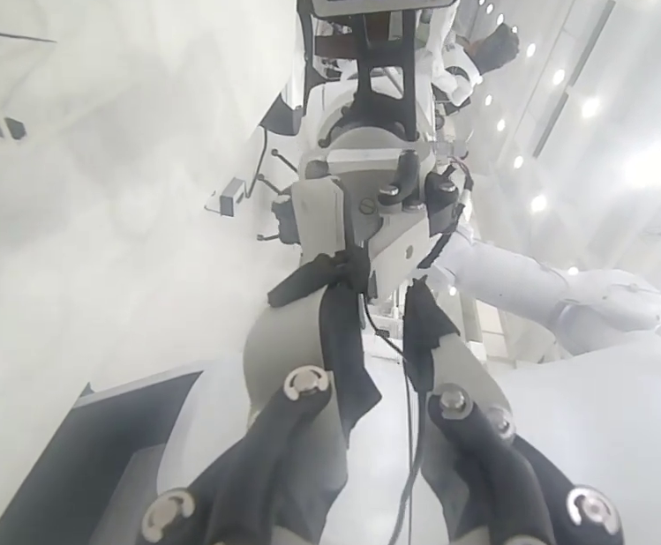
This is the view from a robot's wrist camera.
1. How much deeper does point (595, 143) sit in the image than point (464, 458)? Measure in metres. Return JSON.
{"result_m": 4.67}
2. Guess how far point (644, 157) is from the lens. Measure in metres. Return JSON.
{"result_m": 4.12}
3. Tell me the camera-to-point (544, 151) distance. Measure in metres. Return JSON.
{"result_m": 5.50}
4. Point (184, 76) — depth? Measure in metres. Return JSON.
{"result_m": 0.32}
